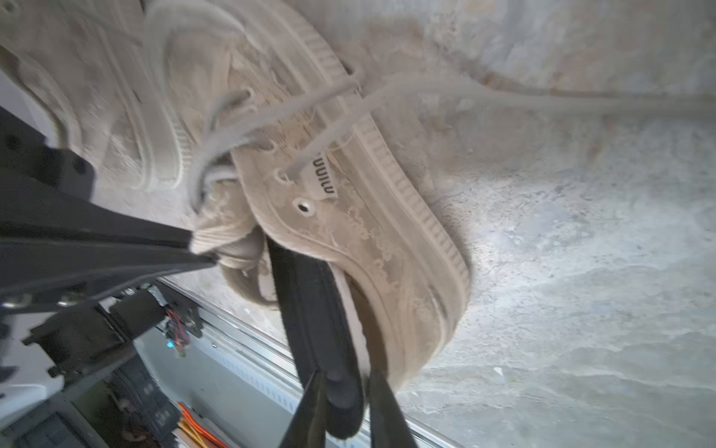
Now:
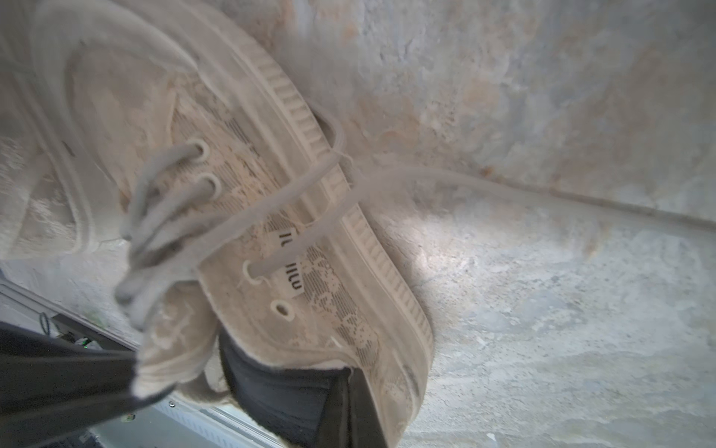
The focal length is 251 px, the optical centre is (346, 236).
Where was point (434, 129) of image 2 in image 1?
[437, 42]
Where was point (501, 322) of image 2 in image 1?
[505, 242]
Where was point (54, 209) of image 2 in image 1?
[126, 145]
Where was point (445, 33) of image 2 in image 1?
out of view
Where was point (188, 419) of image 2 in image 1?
[226, 360]
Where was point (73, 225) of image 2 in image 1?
[139, 161]
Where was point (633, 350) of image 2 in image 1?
[646, 263]
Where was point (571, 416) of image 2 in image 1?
[580, 344]
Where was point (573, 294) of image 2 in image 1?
[578, 204]
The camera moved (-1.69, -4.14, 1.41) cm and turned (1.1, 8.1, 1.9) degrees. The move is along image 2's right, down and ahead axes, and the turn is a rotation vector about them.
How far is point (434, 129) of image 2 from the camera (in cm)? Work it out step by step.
Match in image 1: (437, 42)
Lens distortion: small, but non-square pixels can throw off triangulation
Depth by eye ≈ 11.6 cm
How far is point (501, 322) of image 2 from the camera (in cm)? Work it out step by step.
Match in image 1: (505, 242)
Lens distortion: small
With the camera's turn undone = (505, 242) rotated by (-1.1, -8.1, -1.9) degrees = (459, 242)
Disparity in y = 242 − 322 = -80 px
Pixels from centre = 242 − 236 = 6 px
Depth = (focal length × move down − pixels from centre × move ahead) / disparity = (251 × (-4.14) − 6 × 1.41) / (-80) = (-1039.14 − 8.46) / (-80) = -1047.6 / (-80) = 13.1 cm
